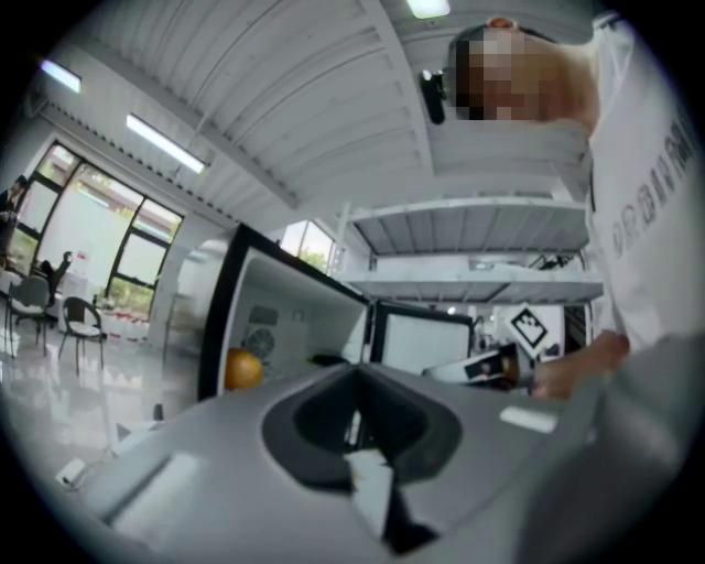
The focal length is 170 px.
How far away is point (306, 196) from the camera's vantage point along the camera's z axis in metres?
2.269

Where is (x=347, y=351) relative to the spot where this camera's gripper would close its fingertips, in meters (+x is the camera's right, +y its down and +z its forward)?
(-0.026, 0.150, 0.352)

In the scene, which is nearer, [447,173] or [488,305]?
[488,305]

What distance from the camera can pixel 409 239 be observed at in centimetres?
119.4

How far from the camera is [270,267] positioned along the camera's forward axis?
220 mm

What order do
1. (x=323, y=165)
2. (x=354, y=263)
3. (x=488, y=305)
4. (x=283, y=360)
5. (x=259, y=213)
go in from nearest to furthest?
(x=283, y=360), (x=488, y=305), (x=323, y=165), (x=259, y=213), (x=354, y=263)

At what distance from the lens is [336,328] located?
0.499 metres

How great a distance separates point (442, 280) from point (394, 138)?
149.3 centimetres

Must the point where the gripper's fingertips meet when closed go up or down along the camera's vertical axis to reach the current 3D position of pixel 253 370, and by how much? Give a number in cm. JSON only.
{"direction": "down", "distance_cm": 8.0}

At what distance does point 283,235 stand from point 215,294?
4.754 m

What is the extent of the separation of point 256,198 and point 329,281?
2.894 metres

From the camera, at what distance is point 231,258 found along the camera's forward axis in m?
0.159

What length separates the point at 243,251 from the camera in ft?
0.563

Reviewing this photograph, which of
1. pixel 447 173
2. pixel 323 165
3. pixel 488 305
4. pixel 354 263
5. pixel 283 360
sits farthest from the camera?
pixel 354 263

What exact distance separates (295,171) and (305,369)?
226.0 cm

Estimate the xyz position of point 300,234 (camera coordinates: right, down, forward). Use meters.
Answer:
(-1.624, -1.463, 4.814)

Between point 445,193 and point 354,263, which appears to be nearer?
point 445,193

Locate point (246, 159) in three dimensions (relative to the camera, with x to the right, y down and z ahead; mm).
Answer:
(-1305, -1498, 1538)

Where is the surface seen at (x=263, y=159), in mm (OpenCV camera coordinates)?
(-1104, -1515, 1622)

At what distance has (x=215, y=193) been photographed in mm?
2170

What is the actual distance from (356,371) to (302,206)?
8.791ft

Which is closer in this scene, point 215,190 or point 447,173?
point 447,173

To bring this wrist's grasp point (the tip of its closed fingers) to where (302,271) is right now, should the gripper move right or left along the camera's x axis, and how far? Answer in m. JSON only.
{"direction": "left", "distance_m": 0.089}

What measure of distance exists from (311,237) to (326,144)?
12.767 ft

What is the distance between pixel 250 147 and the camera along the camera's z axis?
143.3cm

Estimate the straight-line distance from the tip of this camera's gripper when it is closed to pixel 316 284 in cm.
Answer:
20.0

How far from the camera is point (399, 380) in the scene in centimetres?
8.0
